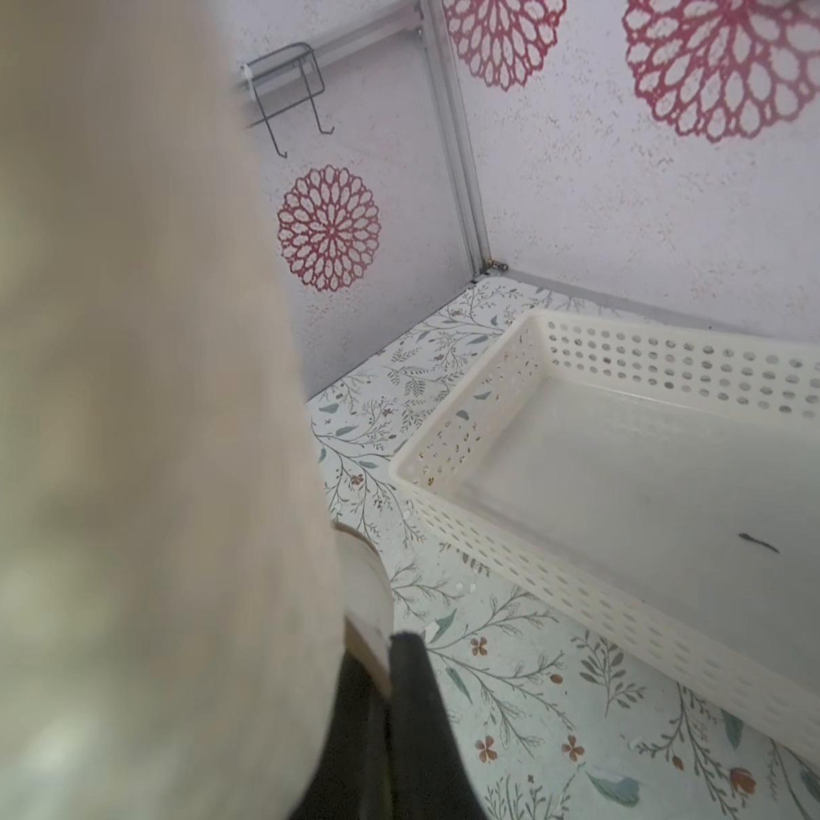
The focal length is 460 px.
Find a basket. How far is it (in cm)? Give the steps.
Location: (753, 502)
Opposite edges: (683, 683), (731, 335)
Size in pixels = √((731 − 683)² + (683 − 335)²) = 351 px
True size ≈ 25.8 cm
Distance from the camera = focal length × true size / size in pixels = 460 × 25.8 / 351 = 33.8 cm
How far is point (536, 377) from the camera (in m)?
0.530
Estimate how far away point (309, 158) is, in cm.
64.5
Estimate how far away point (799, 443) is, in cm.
38.0
